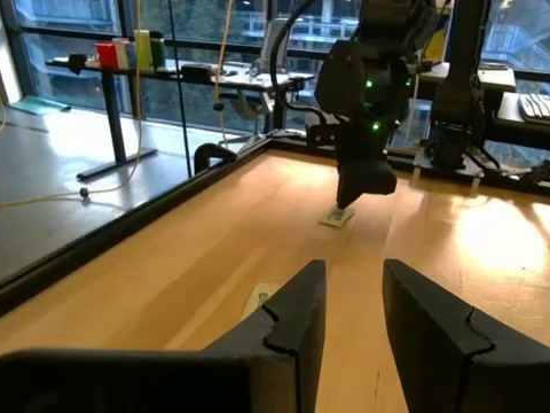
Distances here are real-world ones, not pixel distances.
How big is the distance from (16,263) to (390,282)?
2.214m

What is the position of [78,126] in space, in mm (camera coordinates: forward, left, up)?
(4031, 2028, 827)

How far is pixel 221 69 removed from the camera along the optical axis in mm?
2372

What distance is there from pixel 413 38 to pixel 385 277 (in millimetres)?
386

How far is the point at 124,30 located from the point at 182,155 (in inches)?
53.82

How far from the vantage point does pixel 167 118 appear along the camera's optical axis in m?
3.701

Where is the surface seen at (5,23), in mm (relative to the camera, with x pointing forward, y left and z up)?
(3980, 2703, 1841)

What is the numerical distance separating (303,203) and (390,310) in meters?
0.475

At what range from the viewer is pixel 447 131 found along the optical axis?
2.167 ft

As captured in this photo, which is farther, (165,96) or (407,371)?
(165,96)

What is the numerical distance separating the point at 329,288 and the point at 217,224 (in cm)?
18.7

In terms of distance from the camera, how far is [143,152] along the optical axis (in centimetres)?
342.1

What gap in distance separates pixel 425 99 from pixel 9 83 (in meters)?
4.574

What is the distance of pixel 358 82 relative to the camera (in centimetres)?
38.3

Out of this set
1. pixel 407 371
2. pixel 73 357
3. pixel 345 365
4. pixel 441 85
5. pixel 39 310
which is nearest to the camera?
pixel 73 357

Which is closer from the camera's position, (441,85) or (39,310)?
(39,310)

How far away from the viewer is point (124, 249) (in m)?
0.437

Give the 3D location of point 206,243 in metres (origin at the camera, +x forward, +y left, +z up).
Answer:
(0.453, 0.080, -0.045)

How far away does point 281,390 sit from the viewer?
1.85 inches

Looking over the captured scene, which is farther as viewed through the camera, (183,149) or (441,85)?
(183,149)

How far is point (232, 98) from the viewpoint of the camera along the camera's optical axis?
2551mm

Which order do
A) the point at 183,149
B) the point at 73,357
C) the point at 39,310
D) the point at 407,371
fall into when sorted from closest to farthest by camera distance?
the point at 73,357
the point at 407,371
the point at 39,310
the point at 183,149

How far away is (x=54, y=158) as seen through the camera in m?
3.191
